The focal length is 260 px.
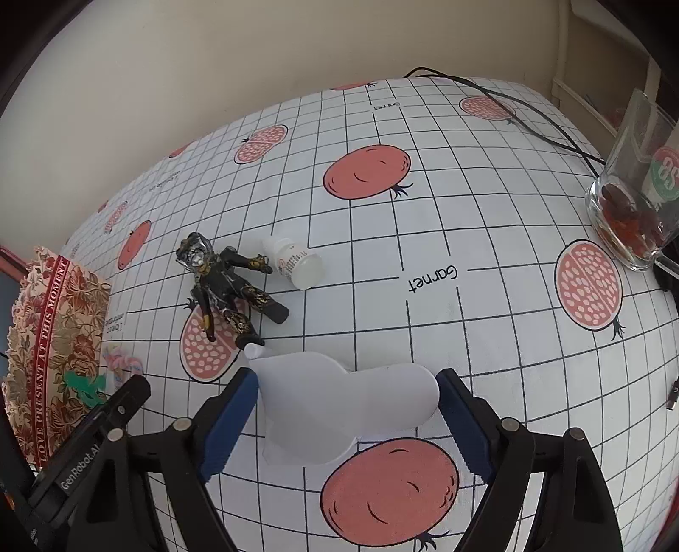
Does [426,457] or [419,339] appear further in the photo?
[419,339]

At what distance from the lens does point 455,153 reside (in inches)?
6.89

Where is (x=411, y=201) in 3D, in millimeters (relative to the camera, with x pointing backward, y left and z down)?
(-164, -46, -66)

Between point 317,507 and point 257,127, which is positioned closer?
point 317,507

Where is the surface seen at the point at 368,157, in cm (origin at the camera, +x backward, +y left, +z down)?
(-19.2, -2.0, -11.6)

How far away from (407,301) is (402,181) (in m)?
0.09

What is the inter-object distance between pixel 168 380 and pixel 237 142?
0.28 m

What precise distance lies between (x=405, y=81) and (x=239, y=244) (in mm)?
292

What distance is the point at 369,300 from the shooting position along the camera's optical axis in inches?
5.70

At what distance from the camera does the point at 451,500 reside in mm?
93

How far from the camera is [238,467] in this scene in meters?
0.12

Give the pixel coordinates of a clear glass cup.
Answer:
[632, 199]

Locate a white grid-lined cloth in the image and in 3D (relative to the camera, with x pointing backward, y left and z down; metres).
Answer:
(487, 237), at (-0.142, -0.089, -0.038)

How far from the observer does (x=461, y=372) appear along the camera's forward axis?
118 mm

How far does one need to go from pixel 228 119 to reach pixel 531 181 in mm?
461

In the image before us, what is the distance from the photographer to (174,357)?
0.536 ft

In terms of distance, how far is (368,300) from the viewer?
0.14 m

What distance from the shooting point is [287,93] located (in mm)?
318

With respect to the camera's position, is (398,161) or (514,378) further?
(398,161)

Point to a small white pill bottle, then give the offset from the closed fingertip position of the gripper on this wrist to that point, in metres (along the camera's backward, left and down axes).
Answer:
(294, 265), offset (-0.009, 0.028, -0.055)
